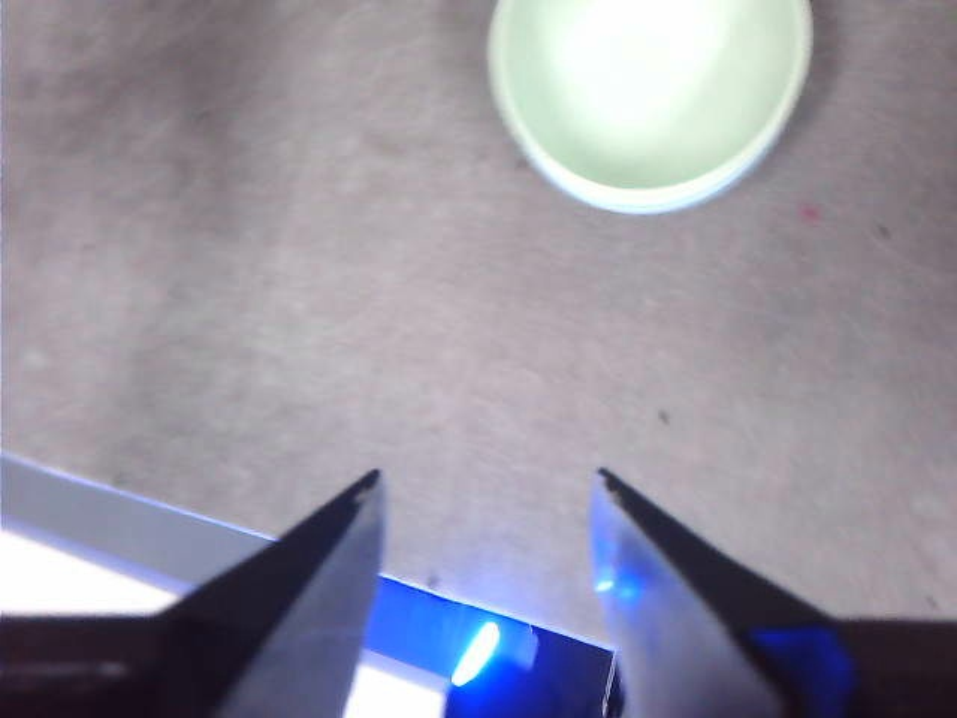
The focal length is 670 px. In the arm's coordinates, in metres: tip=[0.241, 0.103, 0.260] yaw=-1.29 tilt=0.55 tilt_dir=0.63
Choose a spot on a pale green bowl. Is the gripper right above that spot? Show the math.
Pale green bowl: at (643, 103)
Where the gripper would land: (579, 467)
Offset right in the image ~ 0.039 m
Offset up in the image ~ 0.202 m
Image right, in the arm's axes = (cos(yaw), sin(yaw)) = (cos(-1.29), sin(-1.29)) = (0.277, -0.961)
Image up, in the arm's axes = (-sin(yaw), cos(yaw)) = (0.961, 0.277)
Move = offset right * image right + offset up * image up = 0.039 * (0.277, -0.961) + 0.202 * (0.961, 0.277) = (0.205, 0.018) m
Target = tip + move = (0.241, 0.103) + (0.205, 0.018) = (0.446, 0.121) m
Length of the move = sqrt(0.205**2 + 0.018**2) = 0.206 m
Lined up (within 0.02 m)? 0.206 >= 0.02, so no
